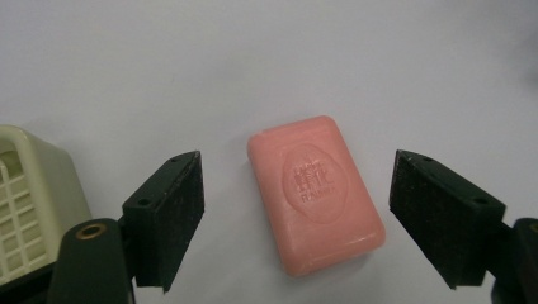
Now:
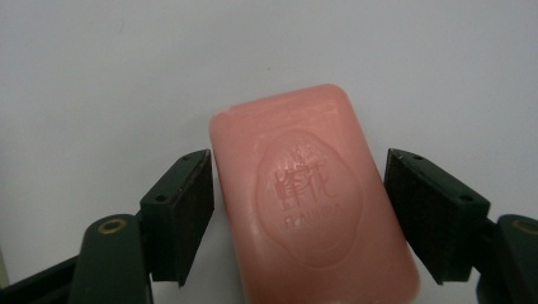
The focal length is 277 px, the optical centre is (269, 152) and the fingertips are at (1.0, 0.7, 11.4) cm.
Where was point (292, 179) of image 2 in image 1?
[305, 173]
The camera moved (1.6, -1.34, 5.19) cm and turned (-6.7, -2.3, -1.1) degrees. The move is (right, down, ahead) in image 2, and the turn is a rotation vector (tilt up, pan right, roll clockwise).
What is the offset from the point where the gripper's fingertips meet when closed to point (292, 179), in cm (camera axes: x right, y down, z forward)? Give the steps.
Same point in image 1: (305, 173)
Lens distortion: small
Corrected for the turn = (305, 173) rotated by (6.7, 2.3, 1.1) degrees = (316, 141)
Disparity in y = 141 - 179 = -38 px
Pixels from centre = 141 - 152 = -11 px
Depth = (focal length * move down - pixels from centre * move ahead) / disparity = (277 * (-1.34) - (-11) * 5.19) / (-38) = (-371.18 - (-57.09)) / (-38) = -314.09 / (-38) = 8.3 cm
Right of the camera = (x - centre x) * depth / focal length = (292 - 269) * 8.3 / 277 = 0.7 cm
Down from the camera = (y - centre y) * depth / focal length = (179 - 152) * 8.3 / 277 = 0.8 cm
From the fingertips = (right, down, depth) - fingertips = (0.7, 0.8, 8.3) - (1.0, 0.7, 11.4) = (-0.3, 0.1, -3.1) cm
Between the fingers? maybe
